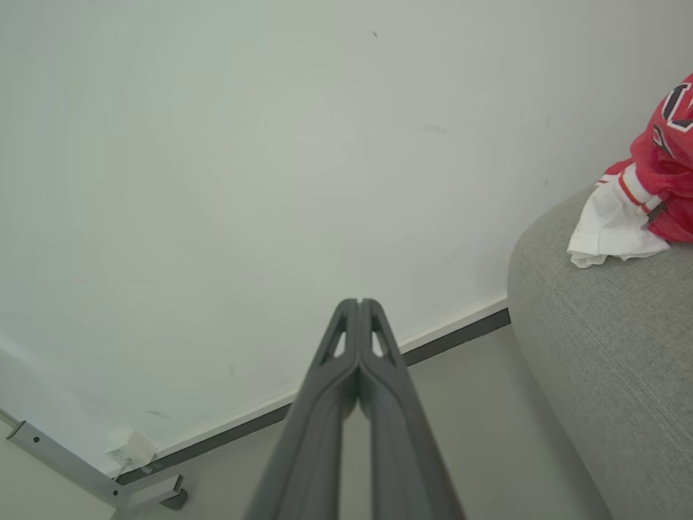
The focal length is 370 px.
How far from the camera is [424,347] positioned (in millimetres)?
769

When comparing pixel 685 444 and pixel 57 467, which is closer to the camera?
pixel 685 444

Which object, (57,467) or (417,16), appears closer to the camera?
(417,16)

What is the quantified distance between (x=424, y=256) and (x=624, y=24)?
1.469 feet

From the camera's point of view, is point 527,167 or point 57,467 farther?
point 57,467

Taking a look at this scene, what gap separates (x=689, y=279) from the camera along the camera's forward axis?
0.22m

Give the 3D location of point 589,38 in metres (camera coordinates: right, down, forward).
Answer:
(0.348, -0.318, 0.510)

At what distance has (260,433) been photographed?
898mm

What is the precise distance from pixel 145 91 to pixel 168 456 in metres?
0.89

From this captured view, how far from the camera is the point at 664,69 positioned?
20.38 inches

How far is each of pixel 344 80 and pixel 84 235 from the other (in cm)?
54.8

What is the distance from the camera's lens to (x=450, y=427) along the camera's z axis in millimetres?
622

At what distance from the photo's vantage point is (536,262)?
35.6 cm

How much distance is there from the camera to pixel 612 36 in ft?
1.66

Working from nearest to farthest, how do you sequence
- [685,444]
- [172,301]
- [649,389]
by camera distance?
[685,444], [649,389], [172,301]

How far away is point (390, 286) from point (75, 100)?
0.60 meters

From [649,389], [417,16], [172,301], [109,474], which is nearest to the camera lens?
[649,389]

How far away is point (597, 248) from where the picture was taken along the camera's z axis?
276mm

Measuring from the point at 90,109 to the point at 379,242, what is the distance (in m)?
0.51

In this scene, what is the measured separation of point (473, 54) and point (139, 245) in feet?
2.14

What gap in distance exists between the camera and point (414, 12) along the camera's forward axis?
512mm

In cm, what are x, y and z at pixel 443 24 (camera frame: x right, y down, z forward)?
(13.5, -32.8, 51.6)

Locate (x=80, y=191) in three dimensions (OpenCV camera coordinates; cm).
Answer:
(-46.4, -11.8, 65.3)
